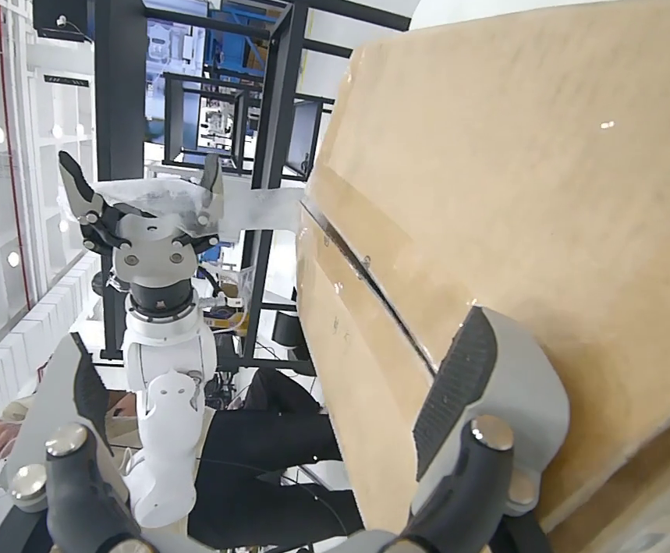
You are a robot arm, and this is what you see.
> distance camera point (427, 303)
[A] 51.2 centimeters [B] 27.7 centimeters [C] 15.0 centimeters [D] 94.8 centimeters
[C] 15.0 centimeters
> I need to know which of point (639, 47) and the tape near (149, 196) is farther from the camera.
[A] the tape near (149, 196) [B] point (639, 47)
[A] the tape near (149, 196)
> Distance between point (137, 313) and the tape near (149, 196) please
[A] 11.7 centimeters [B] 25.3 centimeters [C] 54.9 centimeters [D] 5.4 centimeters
[A] 11.7 centimeters
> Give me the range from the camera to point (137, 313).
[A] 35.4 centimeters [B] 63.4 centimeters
[A] 35.4 centimeters
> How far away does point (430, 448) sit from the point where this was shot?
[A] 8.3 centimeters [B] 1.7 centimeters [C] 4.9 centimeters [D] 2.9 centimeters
[A] 8.3 centimeters
